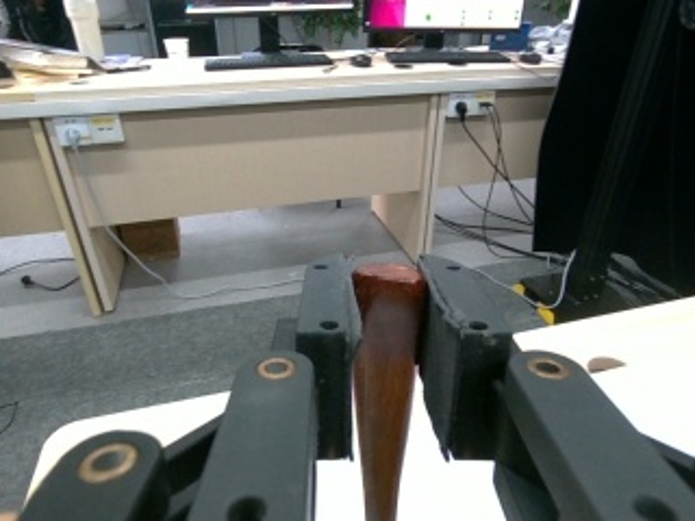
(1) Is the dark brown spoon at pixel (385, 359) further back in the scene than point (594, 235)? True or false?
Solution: false
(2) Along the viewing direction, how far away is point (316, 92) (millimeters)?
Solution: ~1411 mm
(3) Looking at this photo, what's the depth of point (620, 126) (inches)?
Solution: ~53.7 in
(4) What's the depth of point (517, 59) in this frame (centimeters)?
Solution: ~171.1 cm
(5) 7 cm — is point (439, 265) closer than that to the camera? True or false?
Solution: false
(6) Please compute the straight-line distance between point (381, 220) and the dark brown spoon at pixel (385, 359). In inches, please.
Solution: ~85.6 in
